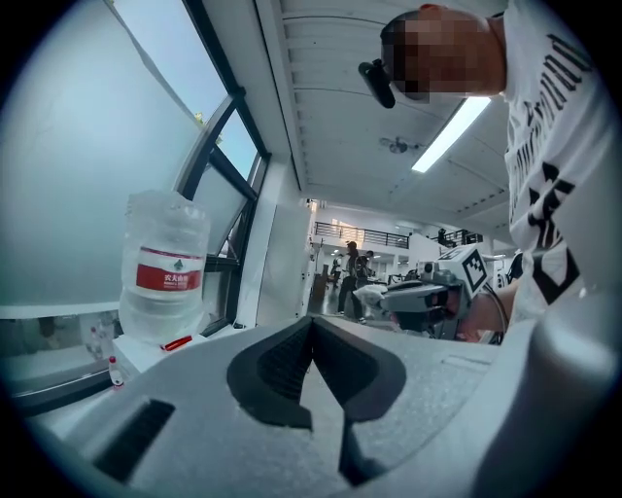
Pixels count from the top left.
the spot at [290, 266] camera distance ... 1.6 meters
the spot at [198, 313] depth ... 0.4 meters
the spot at [377, 223] depth (from camera) ... 4.6 meters
the spot at [382, 308] or the spot at [360, 155] in front ... the spot at [382, 308]
farther one between the spot at [200, 231] and the spot at [268, 315] ... the spot at [268, 315]
